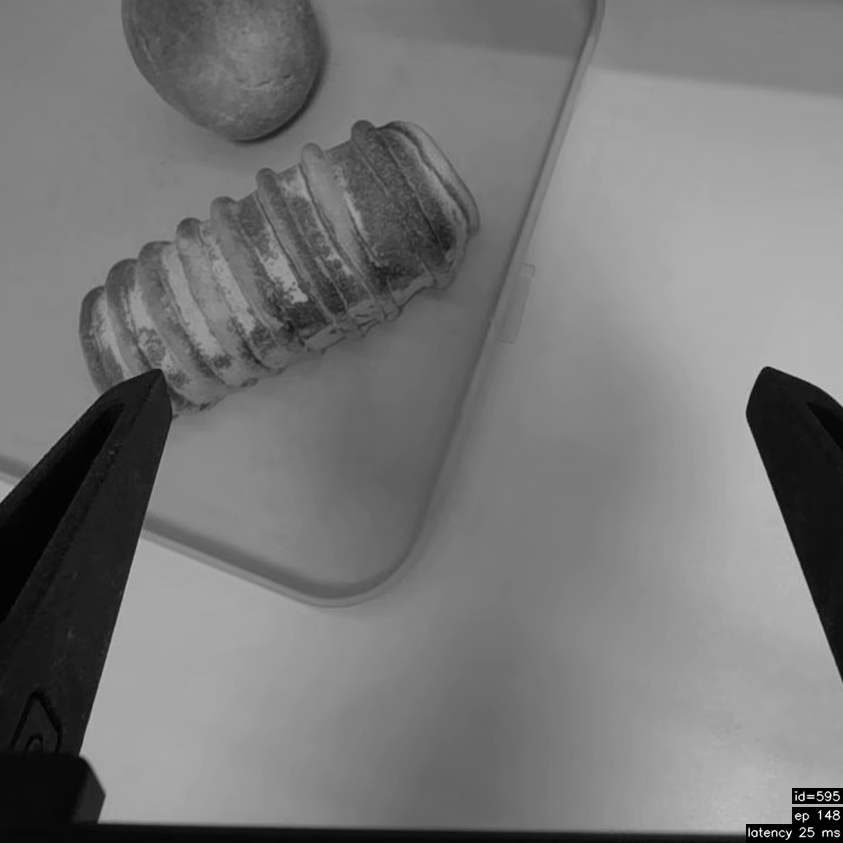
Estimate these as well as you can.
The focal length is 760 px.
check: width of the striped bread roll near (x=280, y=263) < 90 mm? Yes
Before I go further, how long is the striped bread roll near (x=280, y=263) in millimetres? 148 mm
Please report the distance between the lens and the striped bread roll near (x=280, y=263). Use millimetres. 257 mm
